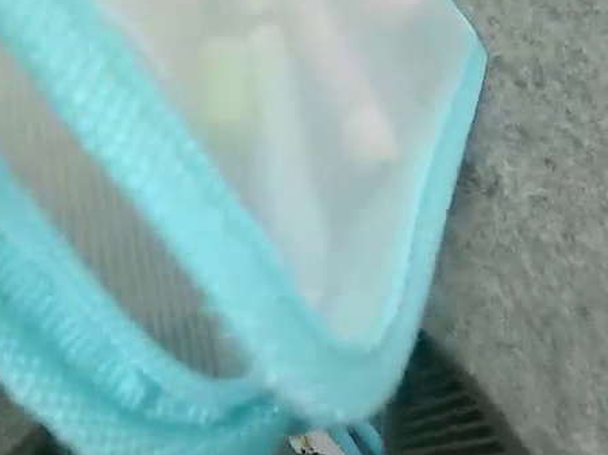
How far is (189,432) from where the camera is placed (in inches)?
2.95

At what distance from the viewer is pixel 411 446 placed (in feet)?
0.30

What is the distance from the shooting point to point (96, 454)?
0.229ft

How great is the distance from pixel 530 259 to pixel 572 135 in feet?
0.18

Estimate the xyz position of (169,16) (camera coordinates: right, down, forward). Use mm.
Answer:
(-41, -64, 186)

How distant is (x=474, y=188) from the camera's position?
222mm

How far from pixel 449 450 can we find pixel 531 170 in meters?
0.16

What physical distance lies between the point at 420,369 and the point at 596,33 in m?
0.20

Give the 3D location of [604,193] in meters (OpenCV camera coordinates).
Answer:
(0.113, -0.013, 0.236)

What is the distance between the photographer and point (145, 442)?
0.07 meters

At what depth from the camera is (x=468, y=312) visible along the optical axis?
208 millimetres

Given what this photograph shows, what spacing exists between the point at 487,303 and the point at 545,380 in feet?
0.10

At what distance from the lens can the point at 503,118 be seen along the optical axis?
0.765ft

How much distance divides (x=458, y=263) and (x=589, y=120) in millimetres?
85

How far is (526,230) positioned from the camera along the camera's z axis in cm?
22.2

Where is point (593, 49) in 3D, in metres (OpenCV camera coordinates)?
(0.117, -0.072, 0.253)

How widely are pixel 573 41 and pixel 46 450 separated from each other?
0.805 ft

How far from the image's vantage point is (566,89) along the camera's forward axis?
24.4cm

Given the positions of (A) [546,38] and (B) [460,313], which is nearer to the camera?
(B) [460,313]
